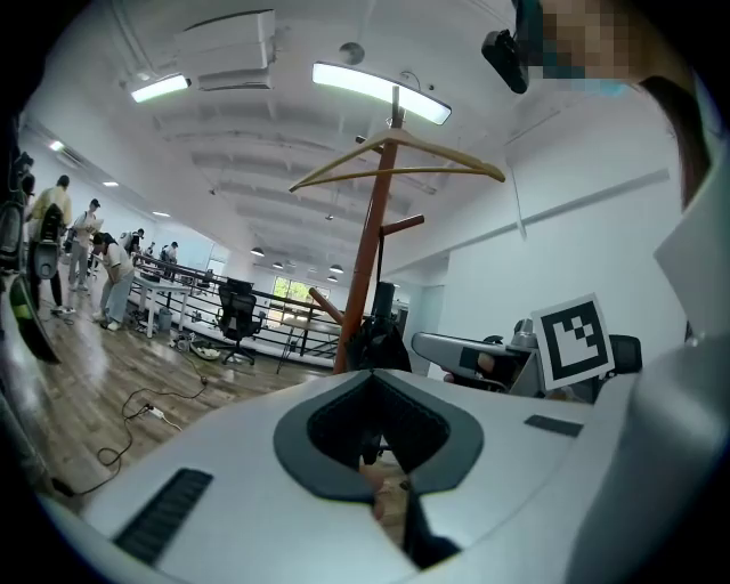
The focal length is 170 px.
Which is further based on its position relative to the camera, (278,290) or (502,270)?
(278,290)

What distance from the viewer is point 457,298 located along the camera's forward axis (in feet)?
5.924

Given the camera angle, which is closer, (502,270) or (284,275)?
(502,270)

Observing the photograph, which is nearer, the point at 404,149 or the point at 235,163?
the point at 404,149

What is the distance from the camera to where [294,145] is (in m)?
1.992

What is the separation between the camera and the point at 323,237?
15.852ft

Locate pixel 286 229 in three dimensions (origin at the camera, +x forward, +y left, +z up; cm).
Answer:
(461.1, 230.3, 167.7)

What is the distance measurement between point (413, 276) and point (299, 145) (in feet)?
11.276

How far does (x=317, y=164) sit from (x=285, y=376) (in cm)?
350.4

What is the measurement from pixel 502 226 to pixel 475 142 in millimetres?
1219

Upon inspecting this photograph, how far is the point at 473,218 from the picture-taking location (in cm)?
172.4

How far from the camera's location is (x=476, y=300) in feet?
5.116

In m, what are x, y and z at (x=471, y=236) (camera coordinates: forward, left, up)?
(1.728, -1.187, 0.574)

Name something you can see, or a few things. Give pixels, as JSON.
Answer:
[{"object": "umbrella", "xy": [382, 341]}]

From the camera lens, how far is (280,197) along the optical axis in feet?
11.708

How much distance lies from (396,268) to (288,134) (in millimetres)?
3034

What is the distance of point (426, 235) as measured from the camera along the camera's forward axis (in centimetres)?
272.2

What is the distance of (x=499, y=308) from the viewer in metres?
1.297
